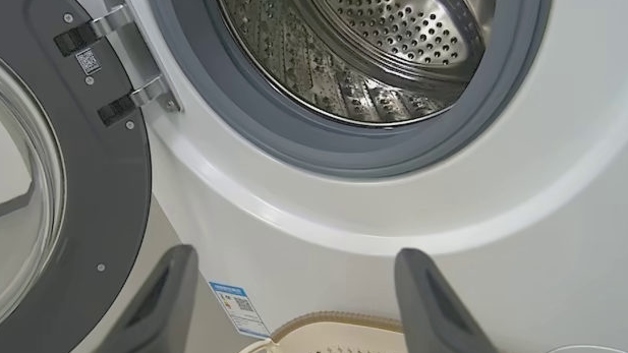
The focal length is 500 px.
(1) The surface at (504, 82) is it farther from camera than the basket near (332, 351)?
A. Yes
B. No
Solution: B
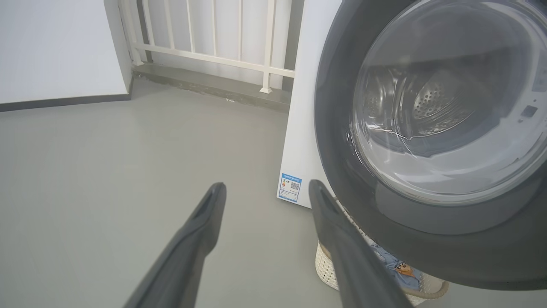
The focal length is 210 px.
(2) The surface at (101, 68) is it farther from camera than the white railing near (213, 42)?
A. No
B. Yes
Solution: A
